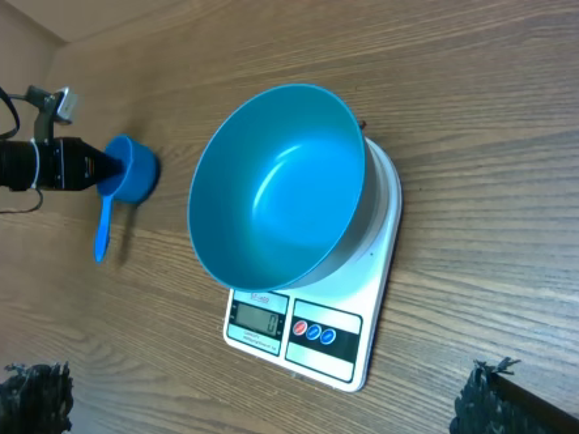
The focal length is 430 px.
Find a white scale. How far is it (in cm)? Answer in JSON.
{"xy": [303, 327], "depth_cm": 36.8}
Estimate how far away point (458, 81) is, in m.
0.362
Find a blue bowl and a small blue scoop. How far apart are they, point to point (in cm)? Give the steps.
Blue bowl: pixel (280, 174), depth ~ 39.8 cm
Small blue scoop: pixel (130, 187), depth ~ 56.0 cm
Gap across the image ~ 19.5 cm
Depth gap = 56.0 - 39.8 = 16.2 cm
Distance = sqrt(gap across the image**2 + depth gap**2) = sqrt(19.5**2 + 16.2**2) = 25.4 cm
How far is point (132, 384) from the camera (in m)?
0.504
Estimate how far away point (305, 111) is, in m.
0.350
